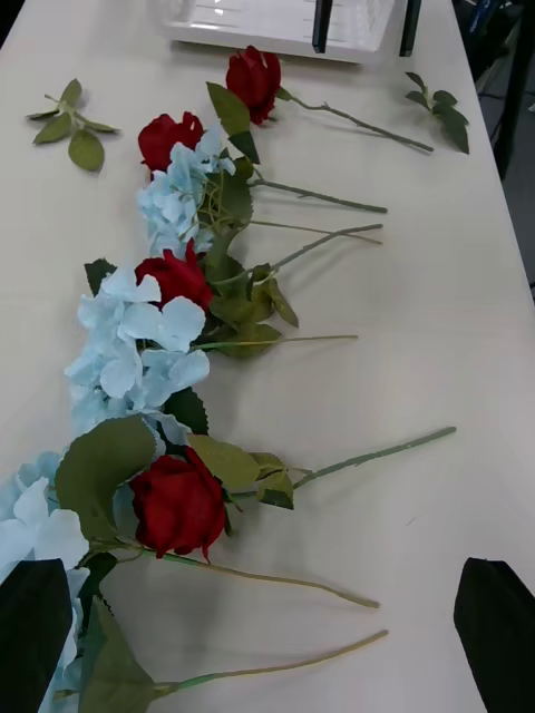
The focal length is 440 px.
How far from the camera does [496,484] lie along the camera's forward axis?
41.8 cm

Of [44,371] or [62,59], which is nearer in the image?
[44,371]

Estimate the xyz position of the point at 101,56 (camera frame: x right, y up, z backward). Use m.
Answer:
(-0.240, 0.443, -0.636)

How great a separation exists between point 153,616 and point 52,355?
256 millimetres

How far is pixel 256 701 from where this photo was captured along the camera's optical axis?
1.080ft

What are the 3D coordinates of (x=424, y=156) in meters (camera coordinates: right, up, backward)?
(0.223, 0.281, -0.609)

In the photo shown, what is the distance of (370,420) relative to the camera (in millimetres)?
434

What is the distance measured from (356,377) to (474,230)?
0.902 feet

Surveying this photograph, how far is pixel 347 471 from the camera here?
1.346 feet

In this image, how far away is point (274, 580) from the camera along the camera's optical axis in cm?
36.5

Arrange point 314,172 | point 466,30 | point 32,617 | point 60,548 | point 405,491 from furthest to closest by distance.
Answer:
point 466,30 → point 314,172 → point 405,491 → point 60,548 → point 32,617

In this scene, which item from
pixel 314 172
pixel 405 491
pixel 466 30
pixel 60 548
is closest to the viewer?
pixel 60 548

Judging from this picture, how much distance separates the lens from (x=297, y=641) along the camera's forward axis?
0.348 metres

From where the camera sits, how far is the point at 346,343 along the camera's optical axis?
469mm

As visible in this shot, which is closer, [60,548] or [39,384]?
[60,548]

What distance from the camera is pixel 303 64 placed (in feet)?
2.208

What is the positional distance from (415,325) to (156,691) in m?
0.407

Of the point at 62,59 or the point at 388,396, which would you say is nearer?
the point at 388,396

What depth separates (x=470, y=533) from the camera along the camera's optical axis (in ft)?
1.300

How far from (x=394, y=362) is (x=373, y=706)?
0.300 m

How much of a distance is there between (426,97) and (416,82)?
0.036 metres

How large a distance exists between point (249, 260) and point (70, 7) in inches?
21.76

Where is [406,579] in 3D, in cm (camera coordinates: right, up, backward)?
(12.2, -19.3, -37.5)
